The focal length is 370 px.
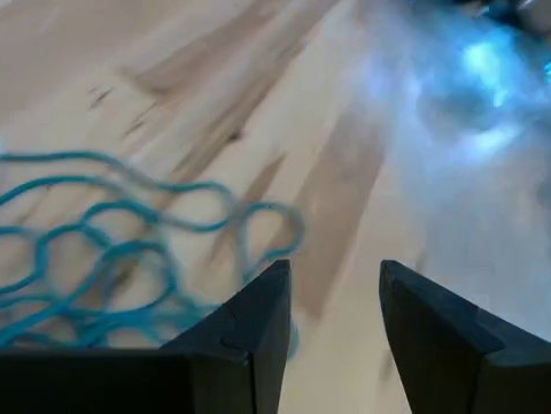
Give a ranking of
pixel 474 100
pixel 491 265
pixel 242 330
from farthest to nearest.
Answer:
pixel 474 100 → pixel 491 265 → pixel 242 330

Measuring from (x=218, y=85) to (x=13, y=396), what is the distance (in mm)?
223

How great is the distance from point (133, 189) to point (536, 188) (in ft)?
1.247

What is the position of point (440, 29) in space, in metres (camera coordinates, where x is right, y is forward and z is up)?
(0.195, 0.431, 0.210)

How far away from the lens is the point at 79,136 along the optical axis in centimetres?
18.2

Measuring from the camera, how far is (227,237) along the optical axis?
19.3cm

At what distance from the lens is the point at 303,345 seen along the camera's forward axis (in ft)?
0.604

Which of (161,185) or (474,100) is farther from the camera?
(474,100)

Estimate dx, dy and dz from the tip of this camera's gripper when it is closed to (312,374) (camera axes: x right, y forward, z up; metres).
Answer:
(0.004, 0.071, -0.062)

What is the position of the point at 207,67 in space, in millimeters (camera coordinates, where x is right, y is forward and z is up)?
(-44, 240, 89)

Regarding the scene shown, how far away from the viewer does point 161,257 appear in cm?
17.3

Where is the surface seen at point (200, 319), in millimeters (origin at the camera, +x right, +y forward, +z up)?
(-33, 165, -49)

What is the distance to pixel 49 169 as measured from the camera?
0.169 metres

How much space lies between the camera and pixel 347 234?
0.229 meters

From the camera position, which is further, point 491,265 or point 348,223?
point 491,265

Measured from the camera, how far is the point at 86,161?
0.585ft

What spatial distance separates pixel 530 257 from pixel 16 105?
1.225 ft

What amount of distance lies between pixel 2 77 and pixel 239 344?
189mm

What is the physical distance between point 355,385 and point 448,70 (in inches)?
13.51

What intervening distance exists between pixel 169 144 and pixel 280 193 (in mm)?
68

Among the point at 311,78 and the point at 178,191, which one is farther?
the point at 311,78

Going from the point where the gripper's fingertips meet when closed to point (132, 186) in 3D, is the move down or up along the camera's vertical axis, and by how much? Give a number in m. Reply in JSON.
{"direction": "up", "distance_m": 0.030}

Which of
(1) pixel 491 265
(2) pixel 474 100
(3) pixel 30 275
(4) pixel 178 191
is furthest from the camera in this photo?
(2) pixel 474 100

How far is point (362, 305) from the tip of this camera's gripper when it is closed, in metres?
0.113

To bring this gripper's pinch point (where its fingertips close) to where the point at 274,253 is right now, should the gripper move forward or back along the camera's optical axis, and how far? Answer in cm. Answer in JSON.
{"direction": "forward", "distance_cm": 9.2}

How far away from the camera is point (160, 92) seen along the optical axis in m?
0.215

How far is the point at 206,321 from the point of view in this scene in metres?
0.067
